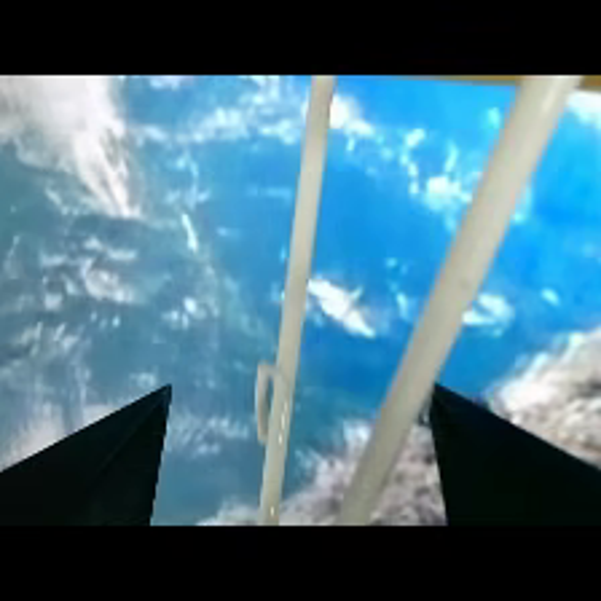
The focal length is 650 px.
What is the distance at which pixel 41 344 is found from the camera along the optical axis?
0.249 m

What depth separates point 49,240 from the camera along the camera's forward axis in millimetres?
238

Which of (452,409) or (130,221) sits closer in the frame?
(452,409)

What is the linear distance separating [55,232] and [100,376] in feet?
0.183

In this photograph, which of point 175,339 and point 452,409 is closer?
point 452,409

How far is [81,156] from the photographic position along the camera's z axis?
0.225 metres

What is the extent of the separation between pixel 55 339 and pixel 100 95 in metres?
0.092

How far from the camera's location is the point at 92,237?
0.230 metres

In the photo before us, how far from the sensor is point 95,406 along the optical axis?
0.799 ft

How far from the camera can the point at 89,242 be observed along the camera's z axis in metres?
0.231

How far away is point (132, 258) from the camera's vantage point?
0.736 feet

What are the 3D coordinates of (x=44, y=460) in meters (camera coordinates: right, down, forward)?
(-0.030, 0.019, 0.083)

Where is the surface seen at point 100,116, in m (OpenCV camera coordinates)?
(-0.061, -0.066, 0.219)

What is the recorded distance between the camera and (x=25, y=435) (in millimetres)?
262

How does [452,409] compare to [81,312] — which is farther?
[81,312]

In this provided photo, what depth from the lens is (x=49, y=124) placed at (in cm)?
22.9

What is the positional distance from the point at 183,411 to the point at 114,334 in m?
0.038

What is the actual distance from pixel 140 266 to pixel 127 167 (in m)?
0.034

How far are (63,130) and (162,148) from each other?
42 millimetres

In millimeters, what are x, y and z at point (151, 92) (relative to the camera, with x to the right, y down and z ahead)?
(-42, -71, 209)
